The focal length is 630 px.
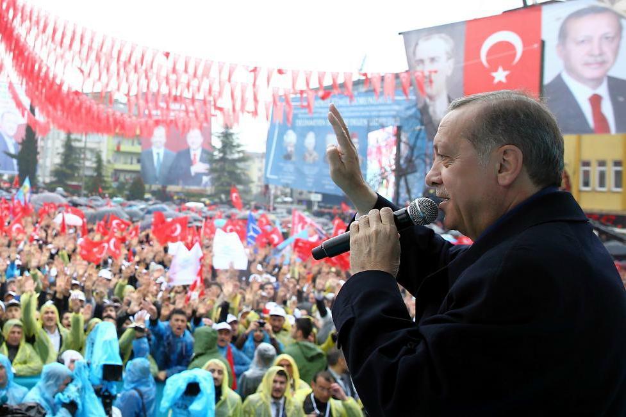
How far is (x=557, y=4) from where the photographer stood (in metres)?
13.7

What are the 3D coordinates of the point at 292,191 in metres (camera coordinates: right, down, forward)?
(-1.08, -0.91, 32.84)

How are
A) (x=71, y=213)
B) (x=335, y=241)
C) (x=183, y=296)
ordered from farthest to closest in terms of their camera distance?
(x=71, y=213), (x=183, y=296), (x=335, y=241)

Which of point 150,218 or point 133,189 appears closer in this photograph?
point 150,218

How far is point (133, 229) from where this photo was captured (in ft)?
54.4

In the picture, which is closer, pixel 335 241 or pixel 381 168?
pixel 335 241

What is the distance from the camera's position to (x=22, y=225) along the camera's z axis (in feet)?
53.5

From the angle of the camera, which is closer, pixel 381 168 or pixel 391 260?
pixel 391 260

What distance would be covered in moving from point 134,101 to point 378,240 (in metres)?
10.6

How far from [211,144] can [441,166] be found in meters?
25.6

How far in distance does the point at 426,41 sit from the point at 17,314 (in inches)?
469

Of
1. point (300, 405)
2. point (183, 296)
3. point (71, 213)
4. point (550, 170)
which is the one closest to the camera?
point (550, 170)

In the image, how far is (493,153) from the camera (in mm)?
1325

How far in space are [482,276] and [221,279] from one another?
942 centimetres

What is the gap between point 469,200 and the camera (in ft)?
4.48

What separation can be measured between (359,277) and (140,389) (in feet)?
18.8

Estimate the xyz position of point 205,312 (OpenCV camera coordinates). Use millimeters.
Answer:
(-1474, 1421, 8570)

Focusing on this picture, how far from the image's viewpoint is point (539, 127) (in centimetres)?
133

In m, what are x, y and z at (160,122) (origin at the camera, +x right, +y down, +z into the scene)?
(-3.27, -1.85, 13.41)

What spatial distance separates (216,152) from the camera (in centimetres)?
3172

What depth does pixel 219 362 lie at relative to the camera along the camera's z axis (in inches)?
253

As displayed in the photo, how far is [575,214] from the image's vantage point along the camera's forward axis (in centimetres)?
130

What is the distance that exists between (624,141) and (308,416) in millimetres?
14113
